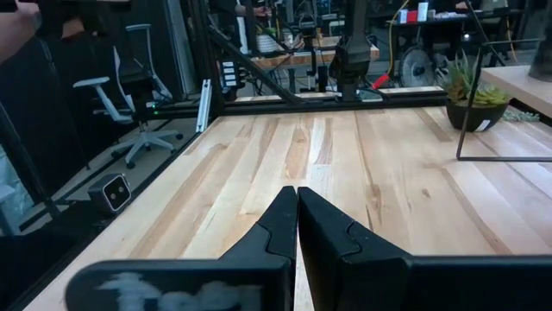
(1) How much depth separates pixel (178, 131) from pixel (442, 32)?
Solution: approximately 26.6 inches
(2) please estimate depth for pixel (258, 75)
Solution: approximately 28.9 inches
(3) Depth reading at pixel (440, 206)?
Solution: approximately 14.4 inches
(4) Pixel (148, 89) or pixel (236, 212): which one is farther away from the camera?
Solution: pixel (148, 89)
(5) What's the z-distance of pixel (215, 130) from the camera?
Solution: approximately 27.6 inches
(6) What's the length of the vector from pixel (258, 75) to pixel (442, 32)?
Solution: approximately 158.0 inches
